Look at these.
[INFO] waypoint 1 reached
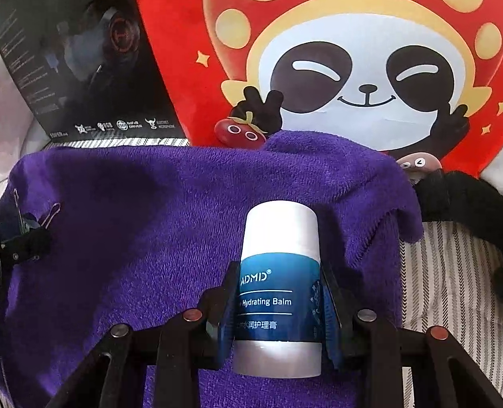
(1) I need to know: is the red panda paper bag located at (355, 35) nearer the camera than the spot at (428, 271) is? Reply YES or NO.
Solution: YES.
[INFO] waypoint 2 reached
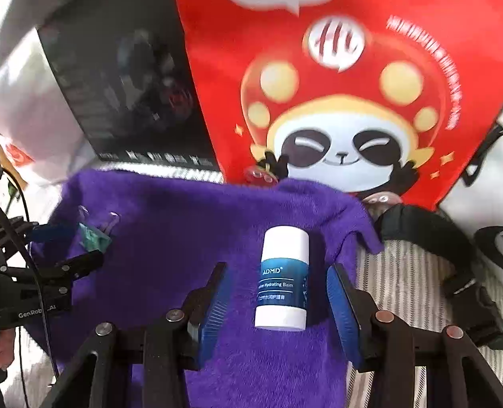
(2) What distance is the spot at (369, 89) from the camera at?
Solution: About 5.1 in from the camera.
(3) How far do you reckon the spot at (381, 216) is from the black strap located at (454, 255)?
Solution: Roughly 3.3 in.
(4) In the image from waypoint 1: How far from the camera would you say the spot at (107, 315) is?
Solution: It's 4.7 in away.
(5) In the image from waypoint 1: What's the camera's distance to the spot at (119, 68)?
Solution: 5.3 in or so.
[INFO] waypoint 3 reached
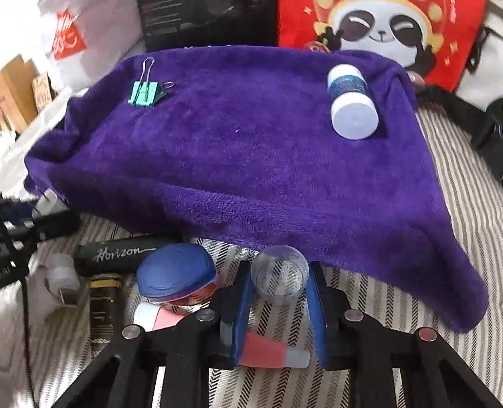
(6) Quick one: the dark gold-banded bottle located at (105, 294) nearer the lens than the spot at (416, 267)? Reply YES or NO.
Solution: NO.
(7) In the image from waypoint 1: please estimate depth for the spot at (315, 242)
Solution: Somewhere near 4.1 in.
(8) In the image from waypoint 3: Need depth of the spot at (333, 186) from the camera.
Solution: The spot at (333, 186) sits about 5.9 in away.
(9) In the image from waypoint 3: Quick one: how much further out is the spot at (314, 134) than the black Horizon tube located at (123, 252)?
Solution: The spot at (314, 134) sits 2.1 in further back.
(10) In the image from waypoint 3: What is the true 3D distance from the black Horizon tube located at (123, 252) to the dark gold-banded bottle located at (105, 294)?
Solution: Somewhere around 1.1 in.
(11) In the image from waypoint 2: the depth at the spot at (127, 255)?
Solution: The depth is 8.8 in.
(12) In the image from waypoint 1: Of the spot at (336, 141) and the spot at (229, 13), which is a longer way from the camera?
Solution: The spot at (336, 141), it's more distant.
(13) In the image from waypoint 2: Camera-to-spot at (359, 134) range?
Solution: 6.1 in.
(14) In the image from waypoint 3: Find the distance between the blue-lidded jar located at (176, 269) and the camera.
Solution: Looks like 3.7 in.
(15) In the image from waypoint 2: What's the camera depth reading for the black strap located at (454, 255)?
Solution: Roughly 6.3 in from the viewpoint.
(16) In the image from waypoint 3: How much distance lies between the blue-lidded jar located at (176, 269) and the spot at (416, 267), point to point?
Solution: 4.2 in
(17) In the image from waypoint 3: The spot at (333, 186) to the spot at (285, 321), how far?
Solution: That's roughly 3.5 in.
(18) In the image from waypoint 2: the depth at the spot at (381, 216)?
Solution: Maybe 8.0 in.
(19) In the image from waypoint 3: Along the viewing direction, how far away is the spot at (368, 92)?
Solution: The spot at (368, 92) sits about 6.5 in away.
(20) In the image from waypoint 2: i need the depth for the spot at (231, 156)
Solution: Roughly 8.5 in.
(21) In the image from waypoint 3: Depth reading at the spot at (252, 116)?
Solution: Roughly 7.9 in.
